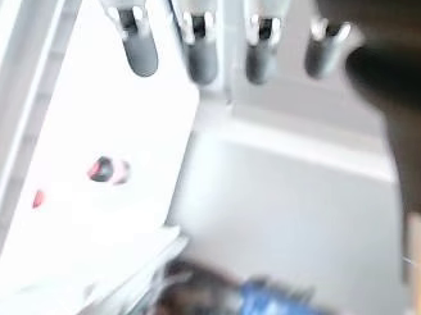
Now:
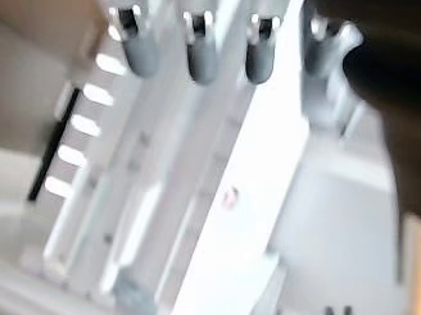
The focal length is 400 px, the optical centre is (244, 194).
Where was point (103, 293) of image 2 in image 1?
out of view
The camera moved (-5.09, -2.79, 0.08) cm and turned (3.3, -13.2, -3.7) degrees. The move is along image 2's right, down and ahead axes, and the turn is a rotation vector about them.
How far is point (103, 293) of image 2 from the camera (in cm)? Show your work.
Same point in image 1: out of view, so can't triangulate
Depth by eye ≈ 33.2 cm
